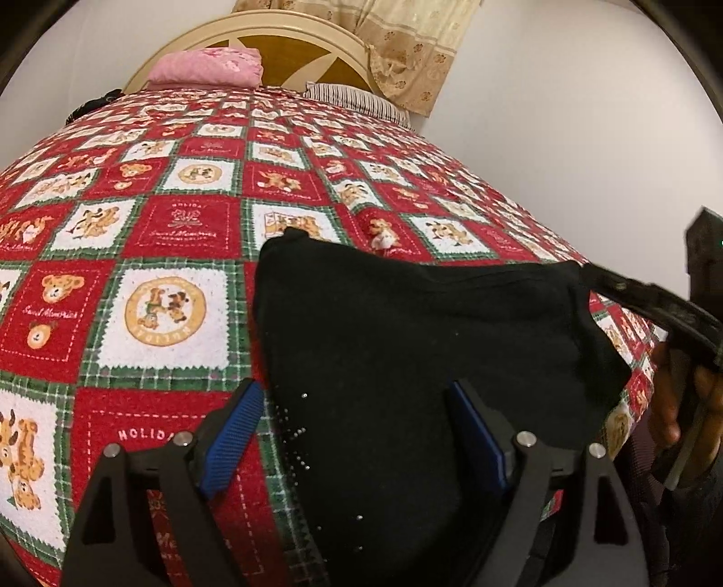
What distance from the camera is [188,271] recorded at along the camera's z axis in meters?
0.153

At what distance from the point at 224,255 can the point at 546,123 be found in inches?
75.61

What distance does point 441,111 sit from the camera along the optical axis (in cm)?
161.0

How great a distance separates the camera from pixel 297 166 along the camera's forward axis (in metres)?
0.327

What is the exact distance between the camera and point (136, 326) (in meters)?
0.114

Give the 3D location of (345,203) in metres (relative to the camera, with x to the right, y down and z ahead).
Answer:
(-0.009, -0.115, 0.288)

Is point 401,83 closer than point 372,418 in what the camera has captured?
No

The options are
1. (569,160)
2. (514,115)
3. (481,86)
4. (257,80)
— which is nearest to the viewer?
(257,80)

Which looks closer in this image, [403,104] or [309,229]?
[309,229]

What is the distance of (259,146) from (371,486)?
0.416 metres

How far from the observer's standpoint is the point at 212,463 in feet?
0.213

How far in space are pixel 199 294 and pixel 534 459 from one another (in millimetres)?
175

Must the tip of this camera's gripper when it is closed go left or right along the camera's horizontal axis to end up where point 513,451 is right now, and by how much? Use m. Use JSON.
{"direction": "right", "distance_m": 0.050}

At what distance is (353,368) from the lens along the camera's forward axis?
112 mm

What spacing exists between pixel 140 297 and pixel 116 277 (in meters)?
0.030

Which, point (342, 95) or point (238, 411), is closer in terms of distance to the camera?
point (238, 411)

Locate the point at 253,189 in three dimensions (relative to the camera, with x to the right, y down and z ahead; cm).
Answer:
(-10.1, -12.0, 24.9)

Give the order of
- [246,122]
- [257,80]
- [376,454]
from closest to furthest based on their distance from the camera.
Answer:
[376,454], [246,122], [257,80]

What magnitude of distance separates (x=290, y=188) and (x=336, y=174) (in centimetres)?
9.9

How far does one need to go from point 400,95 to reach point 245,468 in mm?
2015

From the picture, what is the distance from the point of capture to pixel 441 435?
9.7 cm

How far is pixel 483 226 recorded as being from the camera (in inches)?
13.54

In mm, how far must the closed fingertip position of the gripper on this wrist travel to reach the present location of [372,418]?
34

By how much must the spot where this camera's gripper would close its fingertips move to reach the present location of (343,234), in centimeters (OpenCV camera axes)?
(-0.8, -10.0, 11.1)

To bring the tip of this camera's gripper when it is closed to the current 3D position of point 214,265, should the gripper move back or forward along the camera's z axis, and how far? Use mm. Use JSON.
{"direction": "forward", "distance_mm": 34}

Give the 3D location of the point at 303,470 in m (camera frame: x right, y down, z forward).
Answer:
(-0.018, 0.060, 0.088)

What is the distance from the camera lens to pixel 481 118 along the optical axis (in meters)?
1.561
